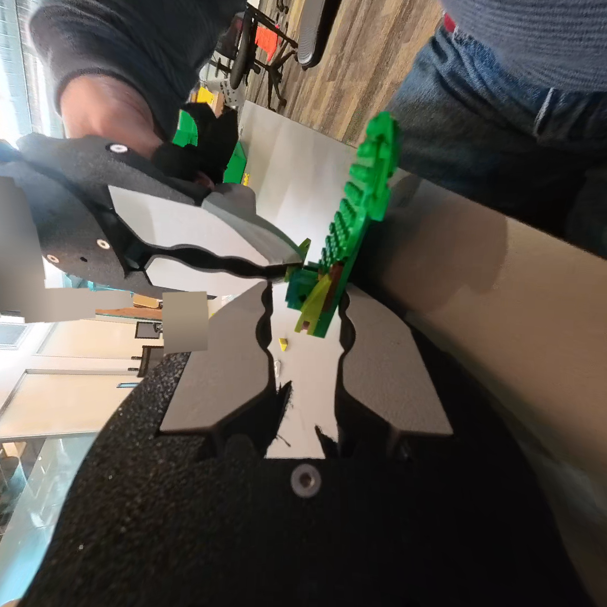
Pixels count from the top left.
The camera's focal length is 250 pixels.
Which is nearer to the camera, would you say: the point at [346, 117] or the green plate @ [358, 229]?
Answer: The green plate @ [358, 229] is nearer the lens.
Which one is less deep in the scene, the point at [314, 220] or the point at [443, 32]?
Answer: The nearer one is the point at [314, 220].
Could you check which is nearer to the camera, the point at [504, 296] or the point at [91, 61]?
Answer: Should be the point at [504, 296].
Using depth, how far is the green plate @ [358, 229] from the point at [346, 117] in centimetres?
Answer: Approximately 183.8 cm.
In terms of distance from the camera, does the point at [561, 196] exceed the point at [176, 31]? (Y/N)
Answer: Y
